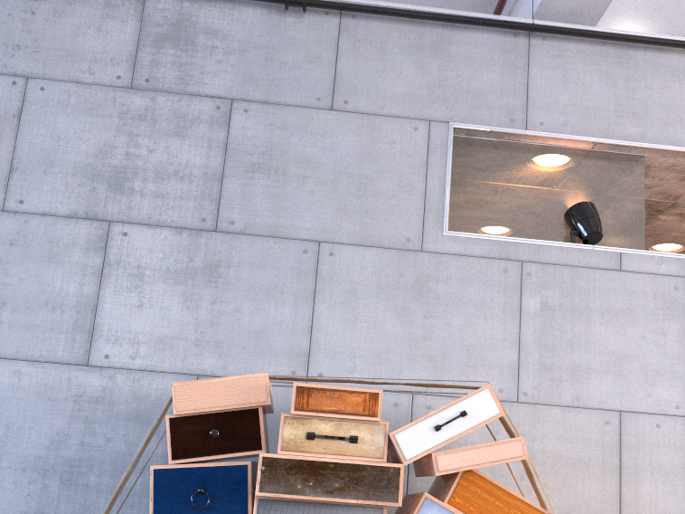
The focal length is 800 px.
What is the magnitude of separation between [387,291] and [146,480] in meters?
1.40

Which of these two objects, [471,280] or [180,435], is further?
[471,280]

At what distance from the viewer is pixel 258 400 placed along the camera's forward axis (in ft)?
9.73

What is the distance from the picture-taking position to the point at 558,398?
375 cm

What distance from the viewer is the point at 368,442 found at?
2906mm

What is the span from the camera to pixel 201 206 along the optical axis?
3913 mm

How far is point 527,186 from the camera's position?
4.15 meters

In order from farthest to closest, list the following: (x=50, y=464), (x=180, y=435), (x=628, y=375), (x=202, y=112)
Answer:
(x=202, y=112), (x=628, y=375), (x=50, y=464), (x=180, y=435)

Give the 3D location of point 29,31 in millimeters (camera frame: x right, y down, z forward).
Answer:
(-1563, -1122, 4111)

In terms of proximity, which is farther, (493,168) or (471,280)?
(493,168)

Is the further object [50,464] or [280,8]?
[280,8]

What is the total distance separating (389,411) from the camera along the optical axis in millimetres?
3691

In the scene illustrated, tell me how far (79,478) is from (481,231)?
7.36 feet

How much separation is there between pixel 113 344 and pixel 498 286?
6.05ft

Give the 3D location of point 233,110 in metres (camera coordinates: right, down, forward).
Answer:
(-0.54, -0.73, 4.06)

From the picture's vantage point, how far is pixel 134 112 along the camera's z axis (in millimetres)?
4026

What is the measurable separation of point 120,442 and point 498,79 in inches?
102

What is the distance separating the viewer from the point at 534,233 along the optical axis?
409cm

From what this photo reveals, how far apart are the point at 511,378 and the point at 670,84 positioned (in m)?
1.82

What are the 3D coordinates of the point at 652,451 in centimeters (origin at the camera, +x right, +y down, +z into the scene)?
(147, 92, 371)

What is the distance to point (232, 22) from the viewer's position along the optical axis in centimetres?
419

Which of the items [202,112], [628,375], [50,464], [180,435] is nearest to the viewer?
[180,435]

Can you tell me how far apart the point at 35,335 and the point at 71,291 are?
253mm
